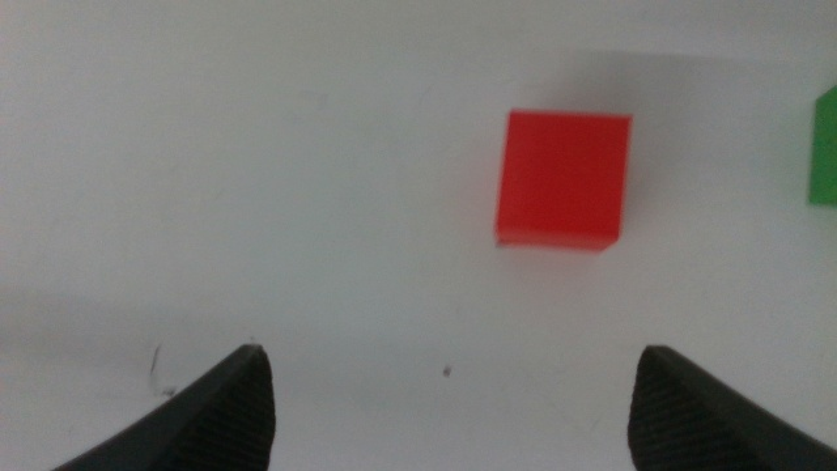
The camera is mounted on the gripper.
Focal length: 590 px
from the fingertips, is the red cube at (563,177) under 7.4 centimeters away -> No
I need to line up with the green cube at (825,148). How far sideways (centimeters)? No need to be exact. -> About 17 centimeters to the right.
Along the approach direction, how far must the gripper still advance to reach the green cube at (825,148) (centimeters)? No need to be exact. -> I'd say 16 centimeters.
